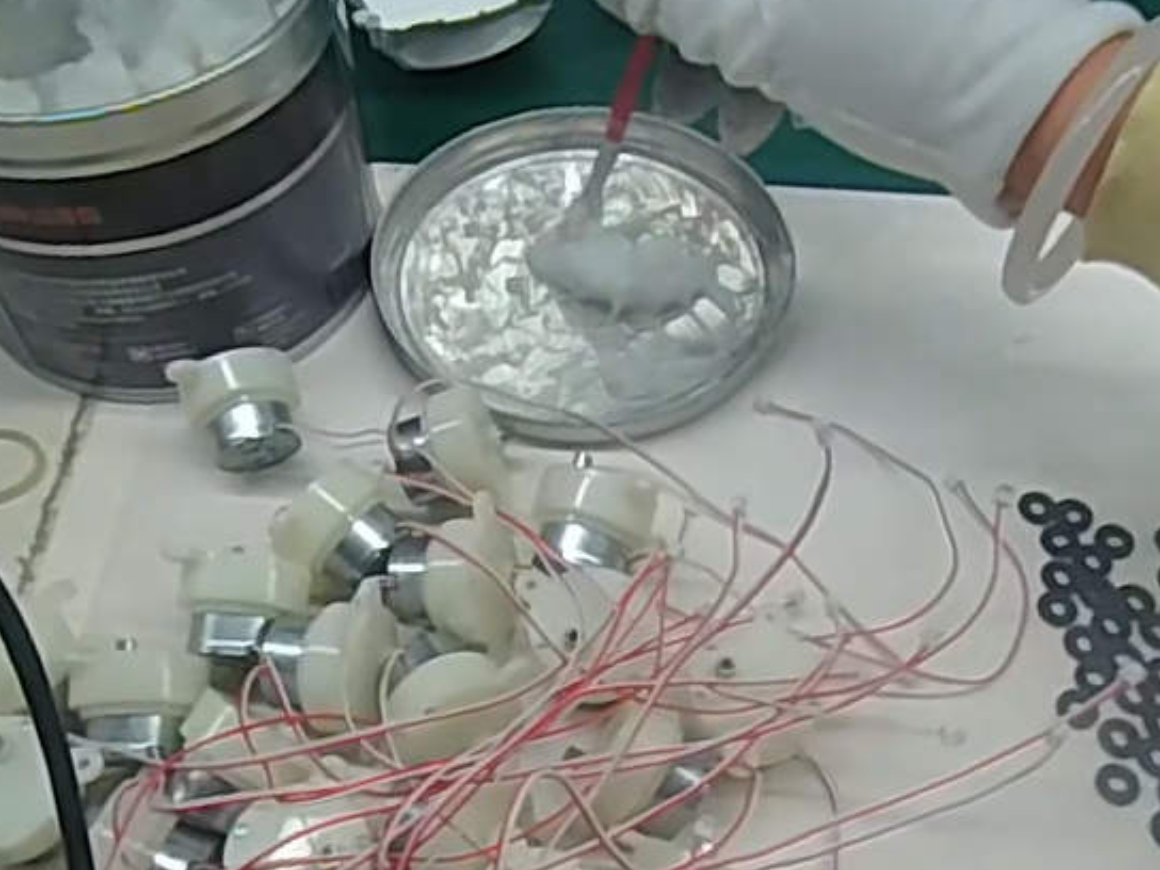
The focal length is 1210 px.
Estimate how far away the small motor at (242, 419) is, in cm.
34.1
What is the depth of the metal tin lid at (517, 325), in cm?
38.5
